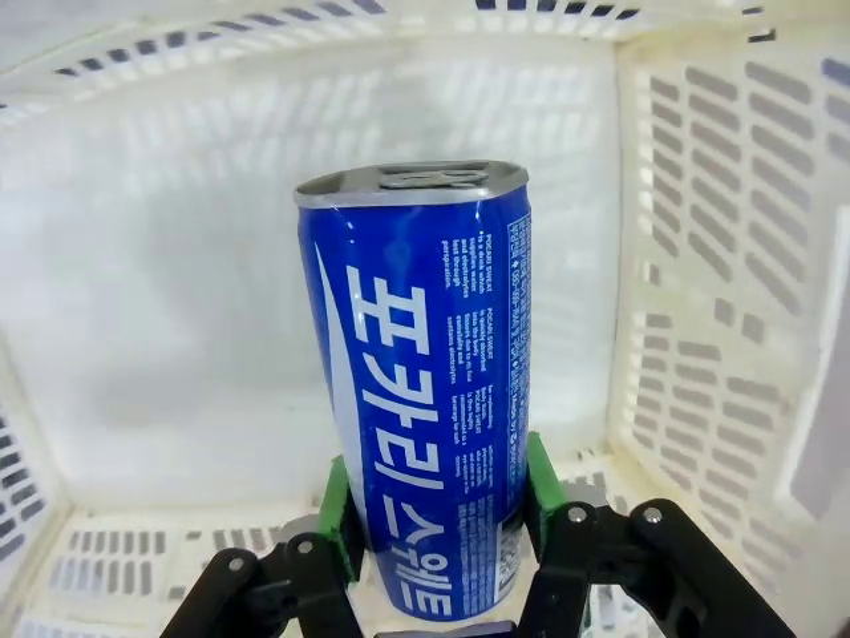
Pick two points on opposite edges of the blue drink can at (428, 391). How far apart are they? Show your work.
Actual span ≈ 4.3 cm
Opposite edges: (333, 399), (527, 384)
Span in the image = √((527 - 333)² + (399 - 384)²) = 195 px
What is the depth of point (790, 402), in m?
0.136
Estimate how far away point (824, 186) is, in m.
0.110
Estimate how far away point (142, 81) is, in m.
0.177
